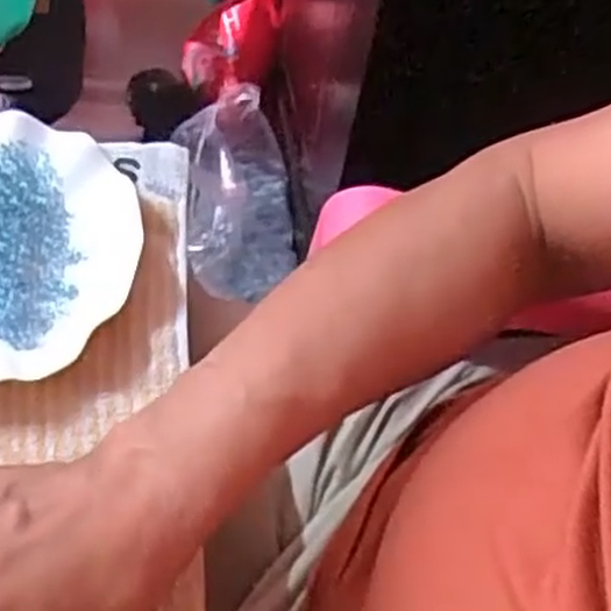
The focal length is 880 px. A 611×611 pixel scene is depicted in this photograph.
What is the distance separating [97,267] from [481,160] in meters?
0.200

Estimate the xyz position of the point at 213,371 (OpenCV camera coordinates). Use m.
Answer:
(-0.039, 0.027, 0.366)

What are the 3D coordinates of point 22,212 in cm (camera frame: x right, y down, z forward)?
(-15.5, -5.1, 46.5)

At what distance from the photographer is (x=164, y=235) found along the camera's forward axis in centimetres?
49.0

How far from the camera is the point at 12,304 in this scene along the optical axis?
428 millimetres

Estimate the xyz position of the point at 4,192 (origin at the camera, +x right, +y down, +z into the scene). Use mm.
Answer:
(-167, -62, 467)

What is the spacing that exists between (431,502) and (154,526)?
0.346 feet

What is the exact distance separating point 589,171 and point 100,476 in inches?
9.12

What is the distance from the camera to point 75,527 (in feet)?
1.037

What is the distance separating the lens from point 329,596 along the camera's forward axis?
428mm

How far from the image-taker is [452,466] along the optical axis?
1.180 ft

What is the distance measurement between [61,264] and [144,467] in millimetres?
159

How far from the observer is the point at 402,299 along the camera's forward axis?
382 mm

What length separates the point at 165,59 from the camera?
1610 mm

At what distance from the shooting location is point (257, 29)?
1.091 metres

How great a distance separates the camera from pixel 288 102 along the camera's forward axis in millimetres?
1096
